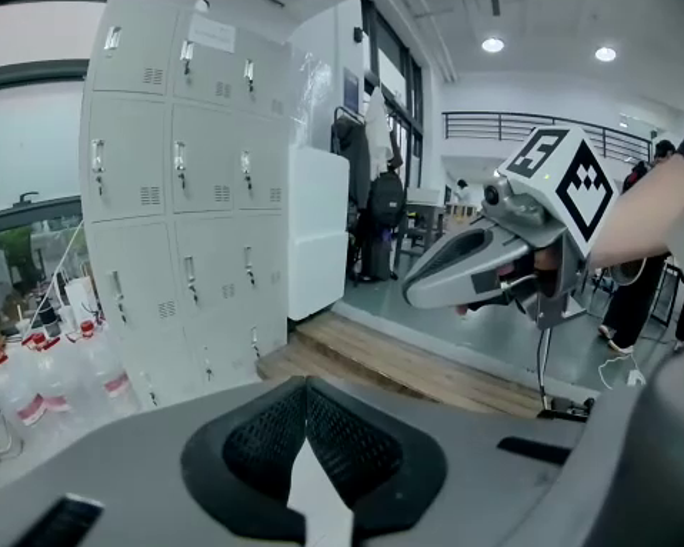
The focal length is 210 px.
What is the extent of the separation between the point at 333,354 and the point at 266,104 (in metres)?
1.431

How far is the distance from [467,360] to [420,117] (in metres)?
5.971

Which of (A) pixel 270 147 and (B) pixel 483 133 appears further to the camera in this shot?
(B) pixel 483 133

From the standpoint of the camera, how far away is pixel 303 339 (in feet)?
4.636

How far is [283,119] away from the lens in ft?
3.138

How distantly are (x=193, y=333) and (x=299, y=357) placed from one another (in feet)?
2.214

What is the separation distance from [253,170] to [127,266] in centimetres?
68.4

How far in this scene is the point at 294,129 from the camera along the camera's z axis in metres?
1.064

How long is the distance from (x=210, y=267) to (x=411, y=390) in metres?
1.144

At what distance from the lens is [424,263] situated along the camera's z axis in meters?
0.210

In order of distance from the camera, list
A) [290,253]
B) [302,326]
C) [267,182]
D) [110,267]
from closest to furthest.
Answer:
[110,267]
[267,182]
[290,253]
[302,326]

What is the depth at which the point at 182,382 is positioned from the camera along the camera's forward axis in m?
0.820

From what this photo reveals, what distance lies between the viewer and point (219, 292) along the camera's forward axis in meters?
0.909

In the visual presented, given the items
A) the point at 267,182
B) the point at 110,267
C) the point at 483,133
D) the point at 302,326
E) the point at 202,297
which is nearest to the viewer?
the point at 110,267

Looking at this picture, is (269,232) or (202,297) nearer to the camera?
(202,297)

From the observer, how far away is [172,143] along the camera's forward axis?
22.75 inches

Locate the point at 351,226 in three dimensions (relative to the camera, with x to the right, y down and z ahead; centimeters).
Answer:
(9.4, -41.9, 191.2)

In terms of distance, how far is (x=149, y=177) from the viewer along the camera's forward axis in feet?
1.801

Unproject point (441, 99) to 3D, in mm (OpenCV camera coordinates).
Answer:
(3096, -5012, 5178)

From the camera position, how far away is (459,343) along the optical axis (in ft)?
4.100

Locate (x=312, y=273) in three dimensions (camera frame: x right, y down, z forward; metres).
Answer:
(-0.185, 0.000, 1.334)

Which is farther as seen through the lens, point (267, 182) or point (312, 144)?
point (312, 144)

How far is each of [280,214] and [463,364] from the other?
136.4 cm
